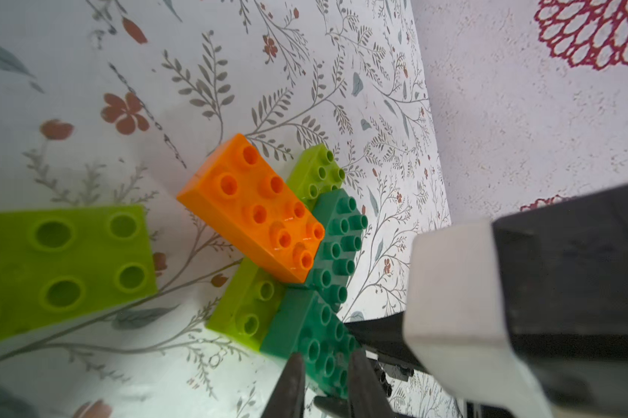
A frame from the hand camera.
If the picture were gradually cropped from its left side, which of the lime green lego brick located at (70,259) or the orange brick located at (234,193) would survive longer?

the orange brick

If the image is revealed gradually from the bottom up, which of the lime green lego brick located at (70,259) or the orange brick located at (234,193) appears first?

the lime green lego brick

